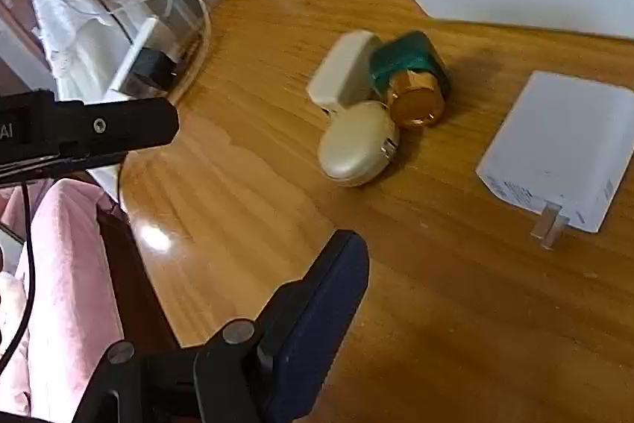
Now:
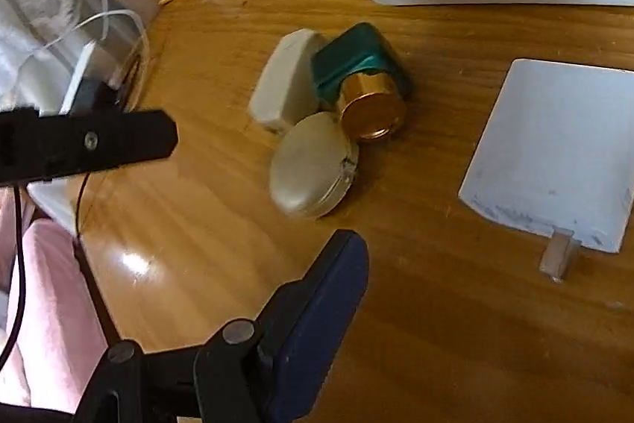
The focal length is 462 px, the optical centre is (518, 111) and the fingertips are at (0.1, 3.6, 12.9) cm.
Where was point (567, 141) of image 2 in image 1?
[566, 137]
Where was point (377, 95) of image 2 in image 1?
[423, 89]
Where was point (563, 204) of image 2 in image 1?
[555, 183]
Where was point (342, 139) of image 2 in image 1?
[387, 123]
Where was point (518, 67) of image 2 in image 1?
[535, 78]
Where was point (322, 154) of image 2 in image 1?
[367, 136]
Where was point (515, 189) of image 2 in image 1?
[521, 170]
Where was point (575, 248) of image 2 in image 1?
[562, 224]
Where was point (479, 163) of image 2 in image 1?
[495, 151]
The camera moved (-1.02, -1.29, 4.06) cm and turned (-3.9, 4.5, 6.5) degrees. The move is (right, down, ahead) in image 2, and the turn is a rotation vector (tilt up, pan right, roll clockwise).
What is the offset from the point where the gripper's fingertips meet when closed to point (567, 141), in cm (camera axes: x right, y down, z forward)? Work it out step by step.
In image 1: (566, 137)
Lens distortion: small
With the camera's turn undone = (566, 137) rotated by (3.9, -4.5, -6.5) degrees = (530, 102)
Disparity in y = 102 - 141 = -39 px
Pixels from centre = 102 - 111 = -9 px
Depth = (focal length × move down - pixels from centre × move ahead) / disparity = (462 × (-1.29) - (-9) × 4.06) / (-39) = (-595.98 - (-36.54)) / (-39) = -559.44 / (-39) = 14.3 cm
Right of the camera = (x - centre x) × depth / focal length = (567 - 518) × 14.3 / 462 = 1.5 cm
Down from the camera = (y - centre y) × depth / focal length = (141 - 111) × 14.3 / 462 = 0.9 cm
From the fingertips = (right, down, depth) - fingertips = (1.5, 0.9, 14.3) - (0.1, 3.6, 12.9) = (1.4, -2.7, 1.4) cm
If I closed now, would that point be between the fingertips? no
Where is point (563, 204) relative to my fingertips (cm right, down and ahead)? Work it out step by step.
In image 1: (555, 183)
Lens distortion: small
With the camera's turn undone = (555, 183) rotated by (3.9, -4.5, -6.5) degrees = (525, 148)
Disparity in y = 148 - 204 = -56 px
Pixels from centre = 148 - 111 = 37 px
Depth = (focal length × move down - pixels from centre × move ahead) / disparity = (462 × (-1.29) - 37 × 4.06) / (-56) = (-595.98 - 150.22) / (-56) = -746.2 / (-56) = 13.3 cm
Right of the camera = (x - centre x) × depth / focal length = (563 - 518) × 13.3 / 462 = 1.3 cm
Down from the camera = (y - centre y) × depth / focal length = (204 - 111) × 13.3 / 462 = 2.7 cm
From the fingertips = (right, down, depth) - fingertips = (1.3, 2.7, 13.3) - (0.1, 3.6, 12.9) = (1.2, -0.9, 0.4) cm
If I closed now, would that point be between the fingertips? maybe
